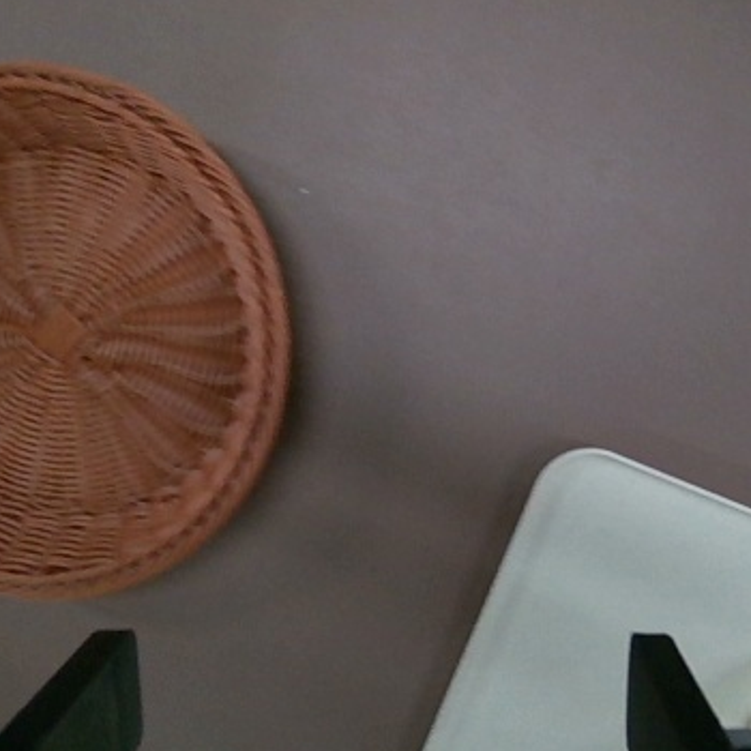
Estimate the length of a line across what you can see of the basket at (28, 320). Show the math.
Real size ~ 28.5 cm
Edge pixels: (15, 591), (55, 71)
Apparent size = sqrt((55 - 15)**2 + (591 - 71)**2) = 522 px
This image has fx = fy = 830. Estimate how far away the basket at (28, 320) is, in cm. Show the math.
Depth = focal length * real size / apparent size = 830 * 28.5 / 522 = 45.3 cm
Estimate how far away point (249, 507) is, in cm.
50.8
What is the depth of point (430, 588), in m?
0.505
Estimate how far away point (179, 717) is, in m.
0.526
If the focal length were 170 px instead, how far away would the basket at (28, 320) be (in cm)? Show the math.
Depth = focal length * real size / apparent size = 170 * 28.5 / 522 = 9.3 cm
